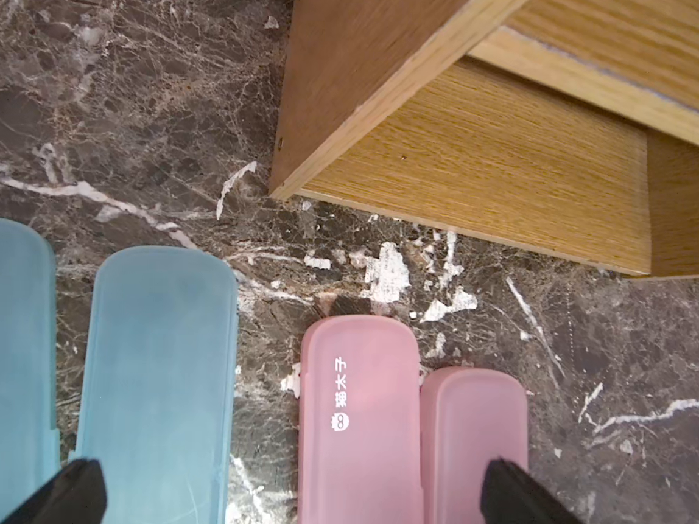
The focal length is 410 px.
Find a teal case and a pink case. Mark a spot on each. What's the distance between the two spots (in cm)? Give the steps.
Teal case: pixel (160, 356), depth ~ 21.2 cm
Pink case: pixel (359, 518), depth ~ 23.3 cm
Offset in the image plane ~ 14.1 cm
Depth offset = 23.3 - 21.2 = 2.1 cm
Distance = sqrt(offset in the image plane**2 + depth offset**2) = sqrt(14.1**2 + 2.1**2) = 14.3 cm
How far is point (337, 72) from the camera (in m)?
0.169
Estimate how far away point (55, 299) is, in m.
0.216
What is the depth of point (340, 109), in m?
0.158
